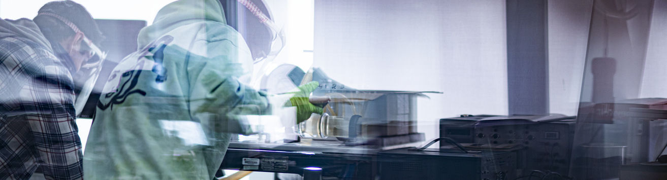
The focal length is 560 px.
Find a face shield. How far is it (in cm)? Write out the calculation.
Location: (85, 69)
Endpoints: (73, 23), (80, 114)
Size in pixels = √((80 - 73)² + (114 - 23)²) = 91 px
True size ≈ 29.0 cm
Depth = focal length × true size / size in pixels = 560 × 29.0 / 91 = 178.5 cm
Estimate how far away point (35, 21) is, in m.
1.771
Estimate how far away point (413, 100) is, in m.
1.599
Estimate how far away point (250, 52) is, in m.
1.703
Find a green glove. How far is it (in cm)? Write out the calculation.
Location: (304, 102)
Endpoints: (302, 121), (307, 82)
Size in pixels = √((307 - 302)² + (121 - 82)²) = 39 px
True size ≈ 11.7 cm
Depth = focal length × true size / size in pixels = 560 × 11.7 / 39 = 168.0 cm
